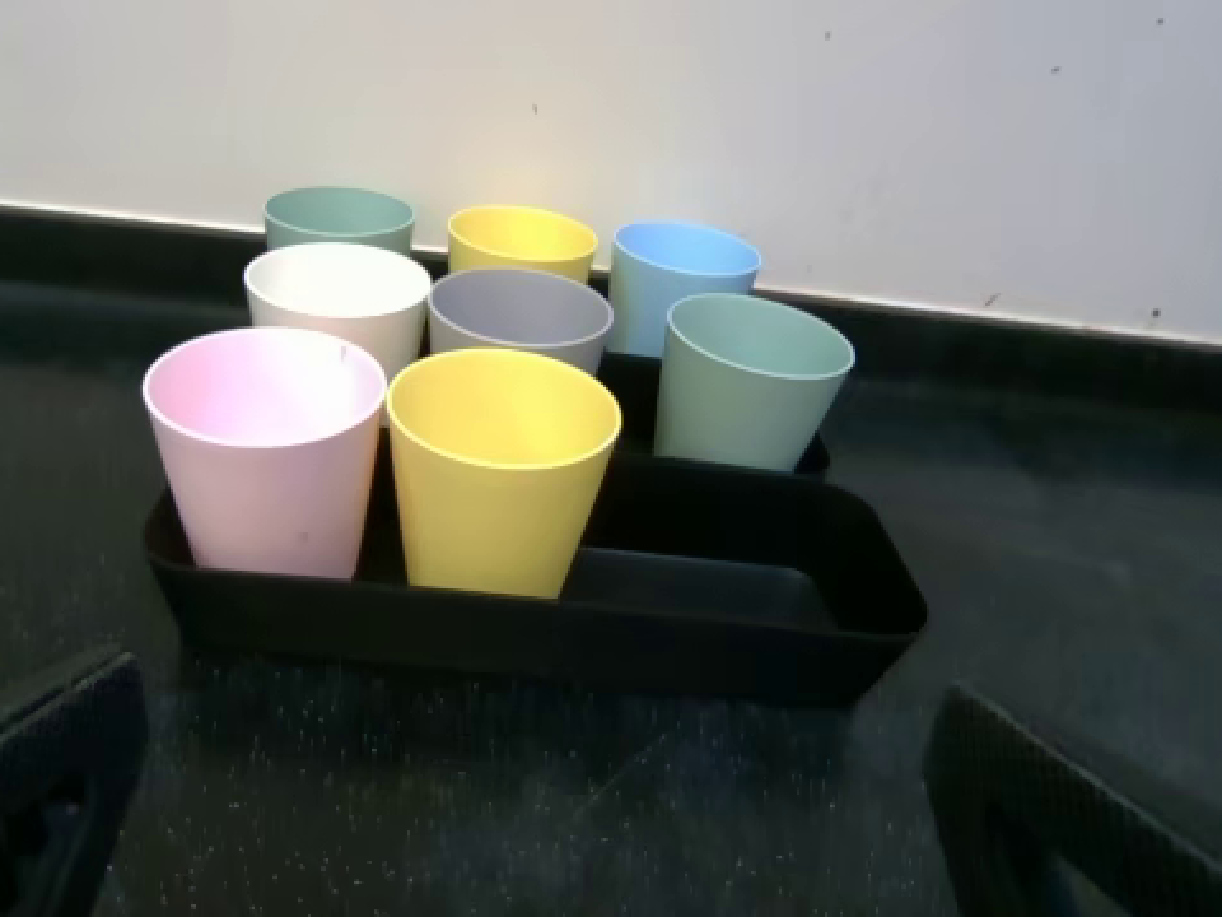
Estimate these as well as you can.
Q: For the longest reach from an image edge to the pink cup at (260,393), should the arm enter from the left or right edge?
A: right
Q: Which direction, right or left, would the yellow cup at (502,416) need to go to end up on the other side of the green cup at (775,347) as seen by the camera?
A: right
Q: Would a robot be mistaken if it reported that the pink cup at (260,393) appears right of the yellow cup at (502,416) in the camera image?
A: yes
